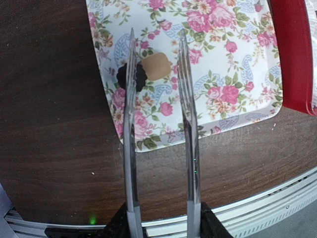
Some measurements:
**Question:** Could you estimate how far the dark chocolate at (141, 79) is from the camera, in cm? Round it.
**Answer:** 15

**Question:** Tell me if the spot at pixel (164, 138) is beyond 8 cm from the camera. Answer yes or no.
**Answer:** Yes.

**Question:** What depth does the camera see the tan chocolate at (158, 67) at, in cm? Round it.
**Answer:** 16

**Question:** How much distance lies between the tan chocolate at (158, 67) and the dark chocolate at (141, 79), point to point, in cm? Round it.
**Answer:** 2

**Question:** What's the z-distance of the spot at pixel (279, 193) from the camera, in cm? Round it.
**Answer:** 26

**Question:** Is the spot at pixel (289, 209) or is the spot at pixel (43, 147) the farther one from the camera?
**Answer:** spot at pixel (289, 209)

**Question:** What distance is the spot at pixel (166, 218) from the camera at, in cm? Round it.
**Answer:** 23

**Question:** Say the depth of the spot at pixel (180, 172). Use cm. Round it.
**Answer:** 21

